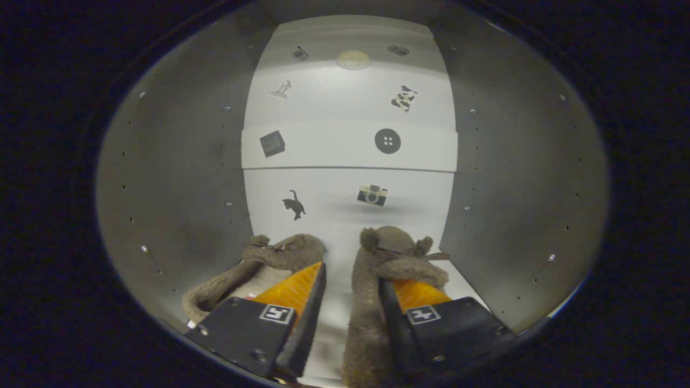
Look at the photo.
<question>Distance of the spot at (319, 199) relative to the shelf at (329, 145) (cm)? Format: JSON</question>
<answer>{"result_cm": 9.1}</answer>
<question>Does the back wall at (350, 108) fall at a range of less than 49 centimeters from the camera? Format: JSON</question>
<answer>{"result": true}</answer>
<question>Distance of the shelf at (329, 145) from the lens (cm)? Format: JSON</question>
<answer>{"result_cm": 23.9}</answer>
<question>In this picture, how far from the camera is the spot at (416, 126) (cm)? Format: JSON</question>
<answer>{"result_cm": 22.8}</answer>
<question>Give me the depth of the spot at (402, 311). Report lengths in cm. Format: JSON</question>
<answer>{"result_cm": 7.3}</answer>
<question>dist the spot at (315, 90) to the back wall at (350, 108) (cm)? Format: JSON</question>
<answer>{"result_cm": 6.7}</answer>
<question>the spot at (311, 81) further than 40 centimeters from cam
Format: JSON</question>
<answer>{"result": false}</answer>
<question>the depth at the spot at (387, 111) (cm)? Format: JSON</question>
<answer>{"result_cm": 22.4}</answer>
